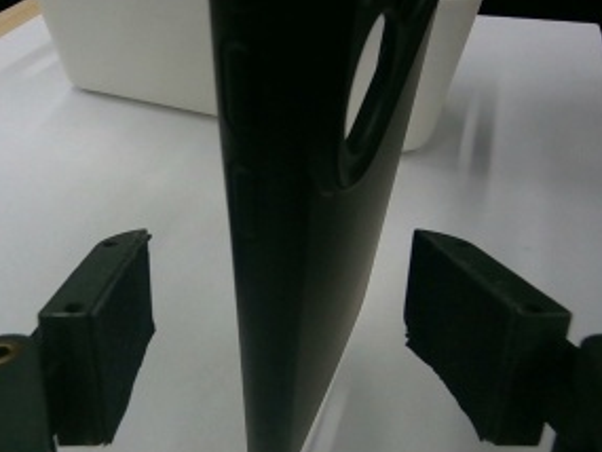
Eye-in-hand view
the spot at pixel <220, 227> depth estimate	24.5 centimetres
the spot at pixel <64, 184> depth estimate	26.1 centimetres
the spot at pixel <596, 271> observed depth	24.0 centimetres
the spot at pixel <170, 246> observed depth	23.2 centimetres
real distance the spot at pixel <501, 151> to the spot at pixel <9, 377>	31.0 centimetres
shallower of the spot at pixel <501, 151> and the spot at pixel <9, 377>	the spot at pixel <9, 377>
distance camera to the spot at pixel <39, 144>	28.8 centimetres
